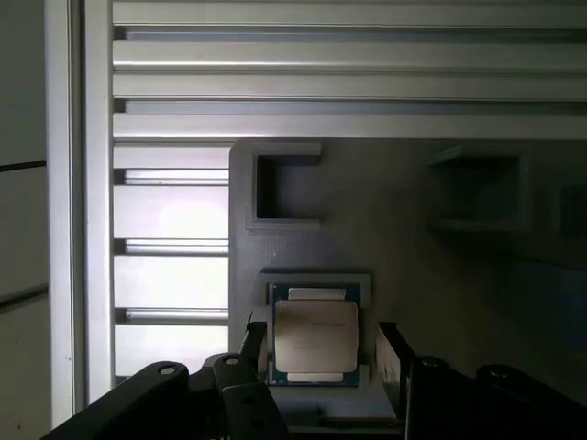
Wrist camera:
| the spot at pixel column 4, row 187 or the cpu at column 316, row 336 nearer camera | the cpu at column 316, row 336 |
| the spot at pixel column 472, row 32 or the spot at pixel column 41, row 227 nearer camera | the spot at pixel column 472, row 32 |
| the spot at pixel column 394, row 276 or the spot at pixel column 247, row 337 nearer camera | the spot at pixel column 247, row 337 |
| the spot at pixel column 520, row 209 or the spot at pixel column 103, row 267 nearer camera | the spot at pixel column 520, row 209 |
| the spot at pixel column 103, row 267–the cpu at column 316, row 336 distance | 12.6 cm |
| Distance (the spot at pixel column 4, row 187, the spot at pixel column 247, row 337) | 120.3 cm |
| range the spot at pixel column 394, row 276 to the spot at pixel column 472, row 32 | 14.2 cm |
